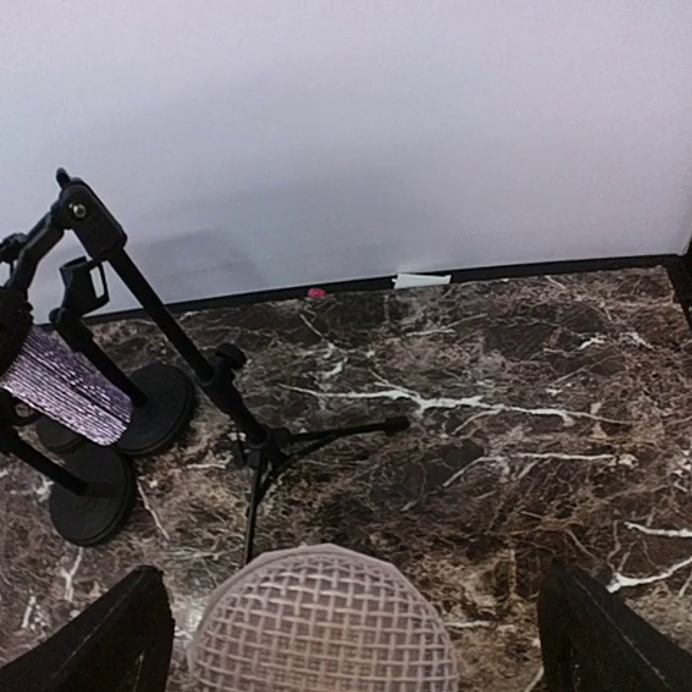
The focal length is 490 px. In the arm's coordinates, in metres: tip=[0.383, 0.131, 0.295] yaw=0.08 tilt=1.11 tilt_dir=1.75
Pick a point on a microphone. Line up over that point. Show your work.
Microphone: at (55, 381)
Going straight down, the gripper lands at: (432, 650)
Offset right in the picture ≈ -0.170 m
Offset up in the picture ≈ 0.107 m
Picture right, in the arm's axes = (cos(yaw), sin(yaw)) = (cos(0.08), sin(0.08)) = (0.997, 0.080)
Picture up, in the arm's axes = (-sin(yaw), cos(yaw)) = (-0.080, 0.997)
Move = offset right × picture right + offset up × picture up = -0.170 × (0.997, 0.080) + 0.107 × (-0.080, 0.997) = (-0.178, 0.093) m
Target = tip + move = (0.383, 0.131) + (-0.178, 0.093) = (0.205, 0.224) m
Distance to move = √((-0.178)² + 0.093²) = 0.201 m
Lined up to begin with (within 0.02 m)? 0.201 ≥ 0.02, so no
